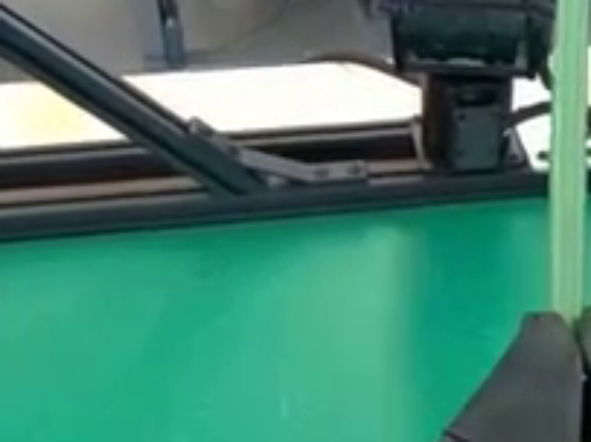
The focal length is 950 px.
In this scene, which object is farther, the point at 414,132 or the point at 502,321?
the point at 414,132

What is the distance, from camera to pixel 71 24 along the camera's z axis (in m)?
2.472

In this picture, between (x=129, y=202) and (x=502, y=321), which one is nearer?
(x=502, y=321)

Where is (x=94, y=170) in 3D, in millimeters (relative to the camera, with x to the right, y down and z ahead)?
(-122, -32, 628)

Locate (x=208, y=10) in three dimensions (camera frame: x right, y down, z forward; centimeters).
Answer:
(-19.8, -51.2, 236.5)

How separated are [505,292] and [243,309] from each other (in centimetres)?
14.6

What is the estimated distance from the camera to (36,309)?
551mm

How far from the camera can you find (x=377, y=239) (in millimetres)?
571

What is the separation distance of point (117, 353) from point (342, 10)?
6.394 ft

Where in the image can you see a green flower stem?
[563, 132]

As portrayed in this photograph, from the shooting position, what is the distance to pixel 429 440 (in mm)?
447

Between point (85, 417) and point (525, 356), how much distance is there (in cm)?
41.8

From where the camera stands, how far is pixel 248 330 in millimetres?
521

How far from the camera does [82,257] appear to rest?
0.583m

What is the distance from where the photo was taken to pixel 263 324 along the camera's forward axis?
1.712 ft

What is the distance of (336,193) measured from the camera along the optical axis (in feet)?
1.929

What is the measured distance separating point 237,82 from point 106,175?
5.78 inches
